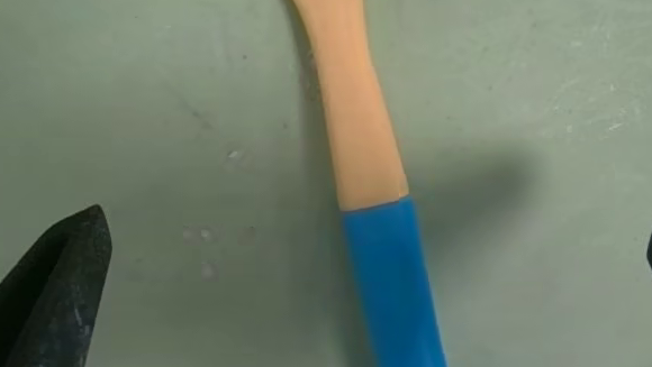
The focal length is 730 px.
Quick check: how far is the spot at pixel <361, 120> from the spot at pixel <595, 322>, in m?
0.074 m.
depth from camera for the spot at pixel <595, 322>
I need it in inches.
6.5 in.
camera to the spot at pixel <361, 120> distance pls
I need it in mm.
141 mm.
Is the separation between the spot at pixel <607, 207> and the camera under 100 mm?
Nope.
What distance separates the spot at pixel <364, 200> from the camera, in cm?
14.1 cm.
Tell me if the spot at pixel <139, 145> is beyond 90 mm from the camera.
Yep.
